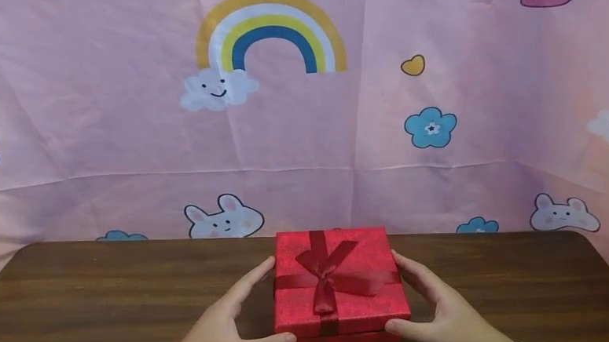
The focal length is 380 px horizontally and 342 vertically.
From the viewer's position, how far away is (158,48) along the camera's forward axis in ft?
1.65

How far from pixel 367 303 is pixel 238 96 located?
1.128 ft

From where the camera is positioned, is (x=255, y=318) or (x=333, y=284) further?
(x=255, y=318)

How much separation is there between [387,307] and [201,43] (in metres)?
0.42

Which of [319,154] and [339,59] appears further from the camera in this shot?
[319,154]

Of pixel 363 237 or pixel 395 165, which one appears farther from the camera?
pixel 395 165

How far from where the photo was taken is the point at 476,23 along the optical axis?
48.6 centimetres

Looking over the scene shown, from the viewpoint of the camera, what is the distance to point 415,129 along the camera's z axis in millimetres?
569

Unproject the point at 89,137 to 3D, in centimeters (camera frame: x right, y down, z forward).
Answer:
(-29.4, -5.2, 58.7)

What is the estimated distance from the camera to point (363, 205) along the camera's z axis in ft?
2.12

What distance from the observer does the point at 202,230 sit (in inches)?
27.20

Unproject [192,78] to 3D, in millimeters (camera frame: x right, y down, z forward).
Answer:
(-142, -134, 525)

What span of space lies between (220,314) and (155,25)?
375 millimetres

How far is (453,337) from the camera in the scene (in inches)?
14.97

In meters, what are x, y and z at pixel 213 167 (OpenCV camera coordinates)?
(-0.137, -0.006, 0.617)

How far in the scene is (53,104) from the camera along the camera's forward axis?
1.821 feet

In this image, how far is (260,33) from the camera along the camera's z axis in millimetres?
491

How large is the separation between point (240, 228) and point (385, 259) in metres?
0.30

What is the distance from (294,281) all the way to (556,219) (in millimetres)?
556

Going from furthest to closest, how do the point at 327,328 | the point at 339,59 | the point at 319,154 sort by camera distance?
the point at 319,154
the point at 339,59
the point at 327,328

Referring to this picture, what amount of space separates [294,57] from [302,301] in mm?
336

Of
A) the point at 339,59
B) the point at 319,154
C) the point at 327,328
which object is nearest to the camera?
the point at 327,328

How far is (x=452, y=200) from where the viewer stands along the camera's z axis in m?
0.66
